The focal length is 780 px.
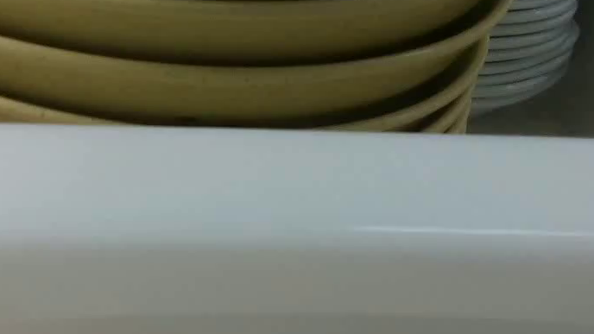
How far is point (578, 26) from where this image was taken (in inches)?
15.70

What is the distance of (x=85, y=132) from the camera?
0.131 meters

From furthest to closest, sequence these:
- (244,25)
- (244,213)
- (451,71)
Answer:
(451,71)
(244,25)
(244,213)

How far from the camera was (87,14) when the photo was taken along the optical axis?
150 mm

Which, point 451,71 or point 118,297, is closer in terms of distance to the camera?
point 118,297

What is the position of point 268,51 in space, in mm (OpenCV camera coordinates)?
(-6, -24, 161)

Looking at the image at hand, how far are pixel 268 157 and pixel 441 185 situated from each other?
28mm

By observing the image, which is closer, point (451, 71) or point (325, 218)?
point (325, 218)

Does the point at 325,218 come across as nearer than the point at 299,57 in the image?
Yes

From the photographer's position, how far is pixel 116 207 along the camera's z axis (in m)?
0.119

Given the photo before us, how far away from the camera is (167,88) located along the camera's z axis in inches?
6.25

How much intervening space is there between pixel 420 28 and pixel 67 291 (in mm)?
99

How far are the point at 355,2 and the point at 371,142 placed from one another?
39 mm

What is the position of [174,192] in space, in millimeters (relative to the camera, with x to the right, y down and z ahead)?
(-19, 4, 122)

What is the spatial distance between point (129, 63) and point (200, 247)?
52 mm

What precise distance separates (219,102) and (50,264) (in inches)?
2.27

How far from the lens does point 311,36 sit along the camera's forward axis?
161mm

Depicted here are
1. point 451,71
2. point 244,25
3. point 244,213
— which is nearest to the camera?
point 244,213

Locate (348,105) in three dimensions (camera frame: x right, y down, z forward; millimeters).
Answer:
(12, -14, 179)

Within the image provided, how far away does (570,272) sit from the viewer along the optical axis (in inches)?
4.87

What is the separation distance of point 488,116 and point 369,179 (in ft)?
0.973

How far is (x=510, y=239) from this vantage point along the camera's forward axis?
0.122 m

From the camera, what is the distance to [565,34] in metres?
0.380
